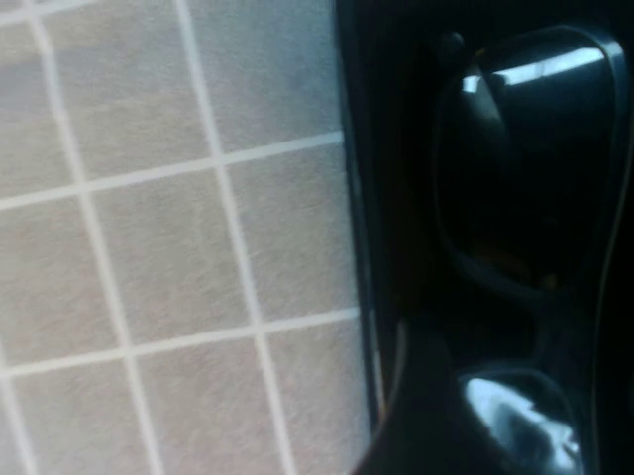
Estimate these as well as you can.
Tell me the distance from the camera to the case wall at column 358, row 197. I need it in cm. Return JSON.
=> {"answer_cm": 16}
depth from camera for the spot at pixel column 314, row 78
I need it in cm. Return JSON.
=> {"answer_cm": 16}
For this image, determine the depth of the spot at pixel column 262, row 447. I need it in cm. Return JSON.
=> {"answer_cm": 18}
